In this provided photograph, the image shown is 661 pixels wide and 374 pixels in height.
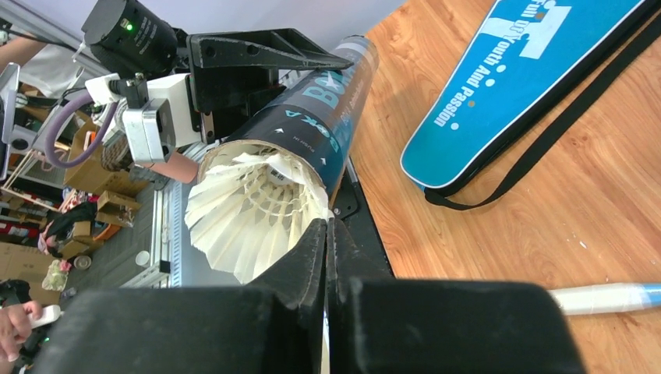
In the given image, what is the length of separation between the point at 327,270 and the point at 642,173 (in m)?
0.413

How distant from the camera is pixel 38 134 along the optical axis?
0.656 metres

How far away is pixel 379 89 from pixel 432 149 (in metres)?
0.182

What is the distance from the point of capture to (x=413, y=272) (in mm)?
447

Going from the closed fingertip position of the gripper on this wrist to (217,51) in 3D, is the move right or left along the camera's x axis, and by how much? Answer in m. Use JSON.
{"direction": "left", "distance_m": 0.077}

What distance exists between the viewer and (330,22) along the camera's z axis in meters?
0.698

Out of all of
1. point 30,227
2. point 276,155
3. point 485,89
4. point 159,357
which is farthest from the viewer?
point 30,227

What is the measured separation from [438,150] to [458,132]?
3.7 centimetres

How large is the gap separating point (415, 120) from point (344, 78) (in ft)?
0.955

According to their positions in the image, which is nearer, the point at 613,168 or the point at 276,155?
the point at 276,155

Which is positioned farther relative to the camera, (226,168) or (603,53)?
(603,53)

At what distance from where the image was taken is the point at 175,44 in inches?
12.41

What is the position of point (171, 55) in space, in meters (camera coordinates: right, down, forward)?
(-0.144, -0.120, 0.309)

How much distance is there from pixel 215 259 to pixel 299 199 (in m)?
0.051

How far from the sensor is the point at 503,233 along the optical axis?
15.73 inches

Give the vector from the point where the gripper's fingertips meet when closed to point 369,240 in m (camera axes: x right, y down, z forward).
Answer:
(0.069, 0.065, 0.351)

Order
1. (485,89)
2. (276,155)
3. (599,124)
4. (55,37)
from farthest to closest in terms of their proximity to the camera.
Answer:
(55,37) → (485,89) → (599,124) → (276,155)

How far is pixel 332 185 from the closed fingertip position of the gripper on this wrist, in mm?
27

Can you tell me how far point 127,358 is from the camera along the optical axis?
0.030 m

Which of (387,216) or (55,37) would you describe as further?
(55,37)

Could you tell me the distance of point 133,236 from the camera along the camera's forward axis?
8.646 ft

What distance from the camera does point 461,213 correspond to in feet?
1.431

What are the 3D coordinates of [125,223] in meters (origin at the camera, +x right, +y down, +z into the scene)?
(-1.668, 0.315, 2.742)

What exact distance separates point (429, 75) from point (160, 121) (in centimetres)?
43.5

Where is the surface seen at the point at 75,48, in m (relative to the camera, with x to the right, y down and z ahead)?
(-0.459, -0.250, 0.605)

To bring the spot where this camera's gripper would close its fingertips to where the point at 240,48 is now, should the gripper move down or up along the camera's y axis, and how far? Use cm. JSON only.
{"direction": "up", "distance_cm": 12.4}

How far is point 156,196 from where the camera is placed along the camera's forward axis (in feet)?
3.049
